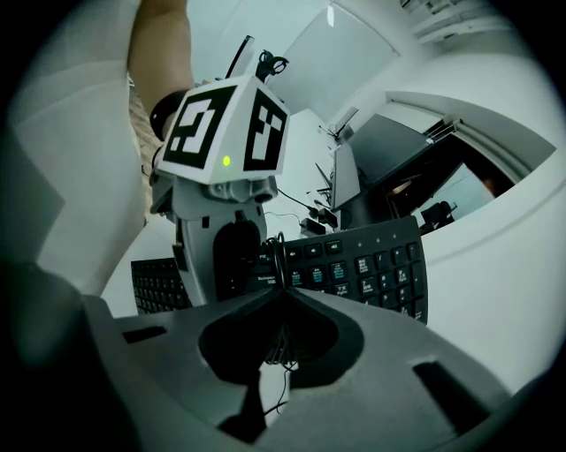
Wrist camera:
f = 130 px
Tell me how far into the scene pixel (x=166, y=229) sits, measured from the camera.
25.6 centimetres

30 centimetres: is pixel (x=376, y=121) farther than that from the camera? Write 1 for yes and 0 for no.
1

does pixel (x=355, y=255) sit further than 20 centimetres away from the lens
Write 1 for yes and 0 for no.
0

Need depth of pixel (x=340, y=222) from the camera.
53.8 centimetres

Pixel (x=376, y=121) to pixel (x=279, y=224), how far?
73.2 centimetres

